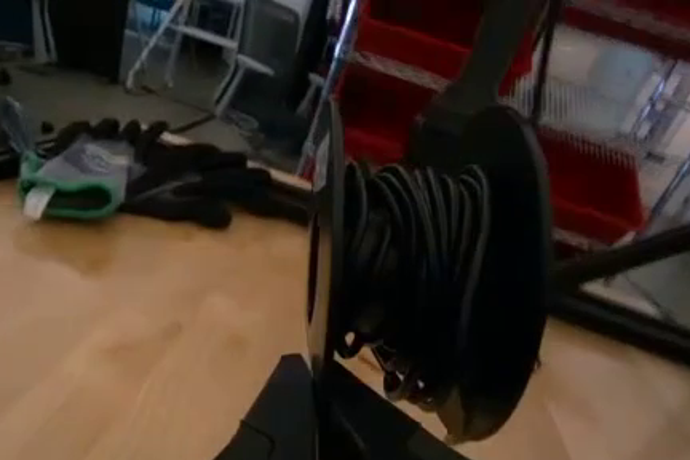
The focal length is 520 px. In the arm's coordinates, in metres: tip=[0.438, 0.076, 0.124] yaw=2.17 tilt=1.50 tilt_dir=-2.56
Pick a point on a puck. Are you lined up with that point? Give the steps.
Puck: pixel (428, 273)
Spot straight below the gripper: (319, 381)
Error right in the image ≈ 0.012 m
Error up in the image ≈ -0.001 m
Image right, in the arm's axes = (cos(yaw), sin(yaw)) = (cos(2.17), sin(2.17)) = (-0.564, 0.826)
Image up, in the arm's axes = (-sin(yaw), cos(yaw)) = (-0.826, -0.564)
Move = error right × image right + error up × image up = 0.012 × (-0.564, 0.826) + (-0.001) × (-0.826, -0.564) = (-0.006, 0.010) m
New position = tip + move = (0.438, 0.076) + (-0.006, 0.010) = (0.432, 0.086) m
Length of the move = √((-0.006)² + 0.010²) = 0.012 m
Lined up (within 0.02 m)? 0.012 < 0.02, so yes
